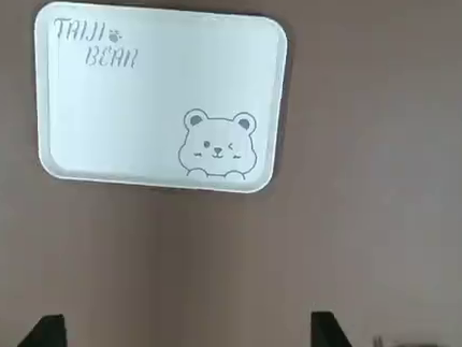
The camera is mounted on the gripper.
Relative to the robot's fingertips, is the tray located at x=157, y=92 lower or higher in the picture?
In the picture, the tray located at x=157, y=92 appears higher than the robot's fingertips.
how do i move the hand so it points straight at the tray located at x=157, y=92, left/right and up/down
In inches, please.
Lining the jaws up with the tray located at x=157, y=92 requires a translation of 2.6 in left and 4.2 in up.
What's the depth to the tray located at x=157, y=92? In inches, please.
The tray located at x=157, y=92 has a depth from the camera of 20.9 in.
